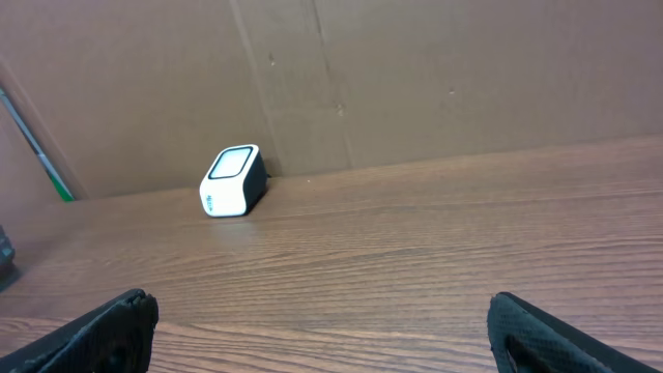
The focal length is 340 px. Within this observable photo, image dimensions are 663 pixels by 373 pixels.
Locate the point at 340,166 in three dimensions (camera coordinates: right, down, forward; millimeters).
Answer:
(23, -37, 665)

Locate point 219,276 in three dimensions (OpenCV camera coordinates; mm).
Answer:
(-144, 120, 442)

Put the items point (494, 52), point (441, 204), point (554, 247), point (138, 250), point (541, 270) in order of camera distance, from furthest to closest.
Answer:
1. point (138, 250)
2. point (494, 52)
3. point (441, 204)
4. point (554, 247)
5. point (541, 270)

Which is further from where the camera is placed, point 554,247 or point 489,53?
point 489,53

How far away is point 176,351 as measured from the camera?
341mm

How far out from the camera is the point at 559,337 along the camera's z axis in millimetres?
68

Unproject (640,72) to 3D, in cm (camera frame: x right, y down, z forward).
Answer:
(44.5, -16.1, 47.5)

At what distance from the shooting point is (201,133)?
717mm

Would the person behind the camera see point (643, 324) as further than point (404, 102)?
No

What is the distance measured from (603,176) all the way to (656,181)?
0.050m

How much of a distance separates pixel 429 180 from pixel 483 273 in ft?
0.729

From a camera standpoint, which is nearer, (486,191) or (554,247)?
(554,247)

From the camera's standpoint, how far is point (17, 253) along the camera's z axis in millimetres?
669

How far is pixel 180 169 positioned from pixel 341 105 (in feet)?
1.382

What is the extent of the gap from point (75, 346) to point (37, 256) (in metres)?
0.768

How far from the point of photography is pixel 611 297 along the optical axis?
0.919ft

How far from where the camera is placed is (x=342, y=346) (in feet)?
0.989

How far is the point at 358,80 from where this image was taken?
22.74 inches

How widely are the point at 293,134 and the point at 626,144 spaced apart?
53.9cm

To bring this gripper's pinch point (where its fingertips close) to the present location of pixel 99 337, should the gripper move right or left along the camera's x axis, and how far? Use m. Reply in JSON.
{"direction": "left", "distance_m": 0.050}

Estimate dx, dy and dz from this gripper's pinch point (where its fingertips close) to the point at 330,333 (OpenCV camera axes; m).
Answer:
(0.003, 0.105, 0.222)

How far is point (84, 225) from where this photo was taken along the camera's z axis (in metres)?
0.726

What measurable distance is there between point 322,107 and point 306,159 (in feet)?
0.373

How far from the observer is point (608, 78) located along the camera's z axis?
48.7cm

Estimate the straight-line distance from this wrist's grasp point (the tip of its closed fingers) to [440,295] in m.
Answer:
0.266

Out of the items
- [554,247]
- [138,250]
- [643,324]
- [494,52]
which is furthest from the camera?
[138,250]

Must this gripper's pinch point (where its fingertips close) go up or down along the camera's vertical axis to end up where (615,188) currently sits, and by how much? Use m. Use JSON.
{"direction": "up", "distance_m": 0.031}
